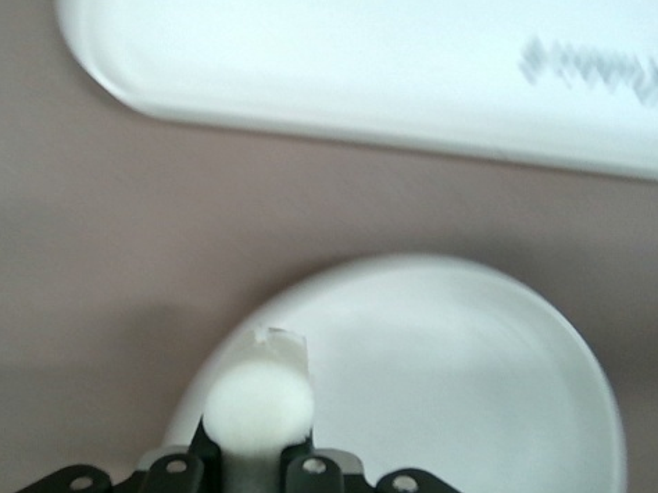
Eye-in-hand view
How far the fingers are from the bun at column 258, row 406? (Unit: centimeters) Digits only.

4.8

